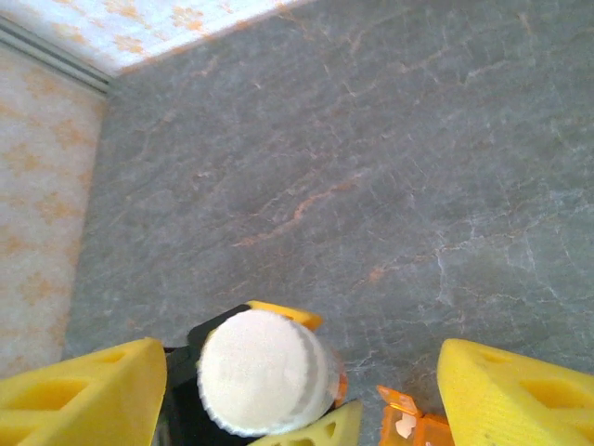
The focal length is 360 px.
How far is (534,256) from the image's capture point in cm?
28.7

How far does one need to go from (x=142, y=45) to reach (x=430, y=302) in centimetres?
60.2

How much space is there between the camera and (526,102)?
31.1cm

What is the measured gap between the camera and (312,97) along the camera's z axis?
432 mm

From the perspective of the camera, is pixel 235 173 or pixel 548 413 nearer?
pixel 548 413

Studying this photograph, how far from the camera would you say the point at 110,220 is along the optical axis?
0.601 m

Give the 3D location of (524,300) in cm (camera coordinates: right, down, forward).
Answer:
(17.8, 6.4, 28.5)

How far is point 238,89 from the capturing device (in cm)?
50.0

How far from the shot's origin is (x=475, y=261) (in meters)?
0.309

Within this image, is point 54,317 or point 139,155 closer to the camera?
point 139,155

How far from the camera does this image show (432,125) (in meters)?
0.351

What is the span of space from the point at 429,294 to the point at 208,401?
0.246 m

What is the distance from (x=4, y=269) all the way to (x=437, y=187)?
67.4 cm

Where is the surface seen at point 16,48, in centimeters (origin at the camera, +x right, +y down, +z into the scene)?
(-46.9, -28.2, 59.4)

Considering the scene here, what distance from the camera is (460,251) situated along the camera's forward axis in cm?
31.6

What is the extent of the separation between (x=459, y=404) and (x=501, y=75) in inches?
13.07

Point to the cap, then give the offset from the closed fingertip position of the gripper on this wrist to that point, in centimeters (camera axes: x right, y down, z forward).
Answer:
[260,372], offset (-1.4, 1.7, 3.1)

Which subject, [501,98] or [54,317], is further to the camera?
[54,317]
